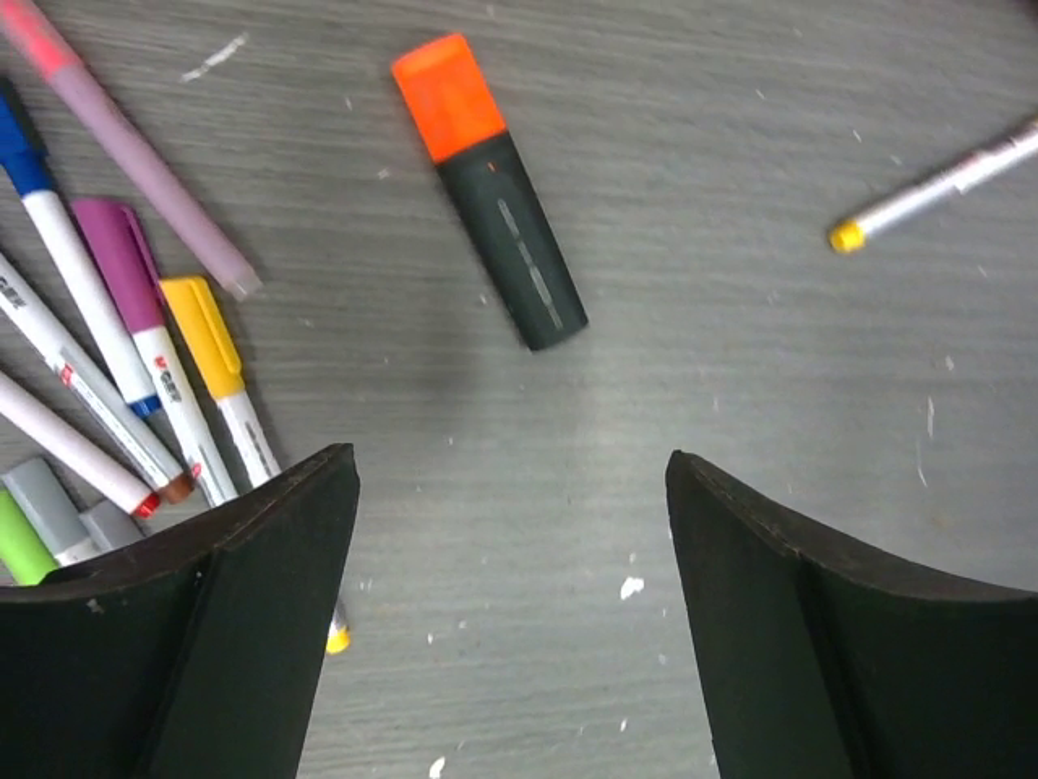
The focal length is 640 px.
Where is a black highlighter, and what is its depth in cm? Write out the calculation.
Pixel: (501, 221)
Endpoints: (424, 44), (559, 343)
Size in the image = √((559 - 424)² + (343 - 44)²) = 328 px
Real size ≈ 10.5 cm
Depth = focal length × real size / size in the image = 640 × 10.5 / 328 = 20.5 cm
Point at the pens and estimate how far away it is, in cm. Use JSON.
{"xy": [132, 340], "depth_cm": 20.0}
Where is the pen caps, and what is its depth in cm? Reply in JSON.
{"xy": [115, 242], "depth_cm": 19.2}
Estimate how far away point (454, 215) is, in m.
0.222
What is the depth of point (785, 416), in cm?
26.3
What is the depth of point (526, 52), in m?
0.218
